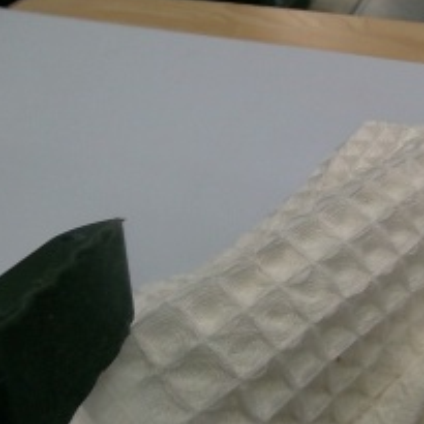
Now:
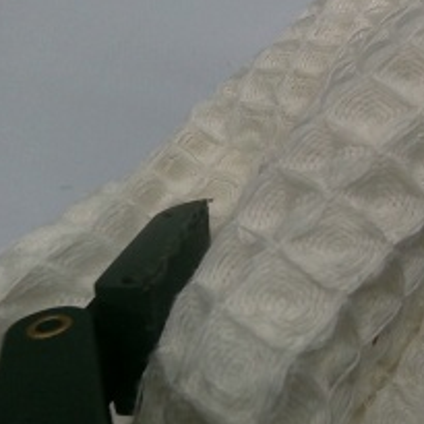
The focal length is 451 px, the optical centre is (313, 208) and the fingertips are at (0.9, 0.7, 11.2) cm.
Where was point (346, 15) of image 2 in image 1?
[342, 173]
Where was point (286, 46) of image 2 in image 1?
[303, 195]
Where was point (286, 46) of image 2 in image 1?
[303, 195]
